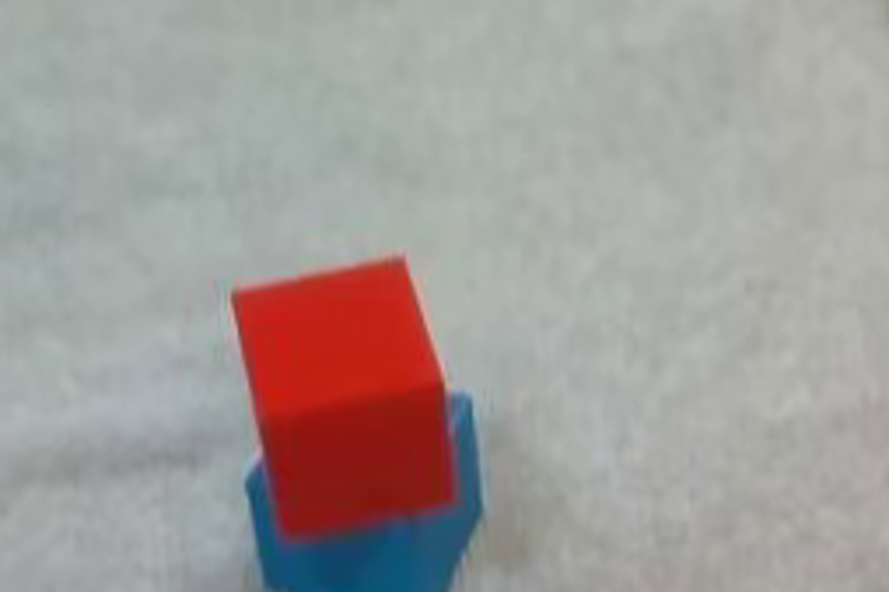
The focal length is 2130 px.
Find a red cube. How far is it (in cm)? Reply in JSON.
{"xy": [341, 359], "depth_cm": 44.3}
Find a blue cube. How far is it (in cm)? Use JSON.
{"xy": [386, 576], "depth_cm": 47.6}
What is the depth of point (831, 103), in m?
0.615
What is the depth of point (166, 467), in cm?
53.0
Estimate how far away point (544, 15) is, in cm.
65.9
